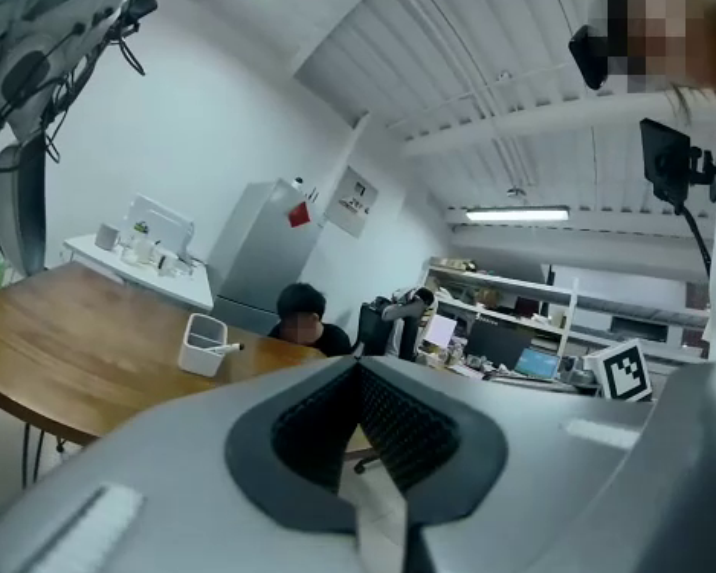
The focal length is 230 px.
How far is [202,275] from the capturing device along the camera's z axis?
1165 mm

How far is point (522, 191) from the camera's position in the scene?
1.824 m

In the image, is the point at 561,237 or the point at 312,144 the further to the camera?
the point at 561,237

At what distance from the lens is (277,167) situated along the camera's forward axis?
5.961ft

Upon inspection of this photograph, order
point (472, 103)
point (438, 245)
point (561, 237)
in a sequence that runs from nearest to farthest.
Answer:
point (472, 103) < point (561, 237) < point (438, 245)

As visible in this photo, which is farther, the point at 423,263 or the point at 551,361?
the point at 423,263

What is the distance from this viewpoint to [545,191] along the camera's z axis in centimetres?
214.5

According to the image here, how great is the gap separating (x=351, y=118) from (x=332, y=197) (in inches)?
42.03

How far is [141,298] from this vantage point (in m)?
0.569

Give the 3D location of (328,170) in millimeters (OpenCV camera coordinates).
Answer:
(-297, -1177, 2136)

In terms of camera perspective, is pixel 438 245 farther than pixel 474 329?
Yes

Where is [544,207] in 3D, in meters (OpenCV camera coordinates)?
(1.910, -0.738, 1.885)

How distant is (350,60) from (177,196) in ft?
6.401

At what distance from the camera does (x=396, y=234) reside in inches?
115.04

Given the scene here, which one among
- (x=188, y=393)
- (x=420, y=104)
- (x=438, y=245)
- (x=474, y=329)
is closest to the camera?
(x=188, y=393)

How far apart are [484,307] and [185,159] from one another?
3.547 metres

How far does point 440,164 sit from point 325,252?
1922 mm

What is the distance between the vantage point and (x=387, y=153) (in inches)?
91.54

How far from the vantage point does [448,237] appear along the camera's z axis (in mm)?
3772

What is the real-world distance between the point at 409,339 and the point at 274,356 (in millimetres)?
907

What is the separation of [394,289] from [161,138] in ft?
9.760

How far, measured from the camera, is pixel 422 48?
1186 mm

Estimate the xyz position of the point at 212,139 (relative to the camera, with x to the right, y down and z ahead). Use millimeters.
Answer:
(-1195, -1156, 1440)
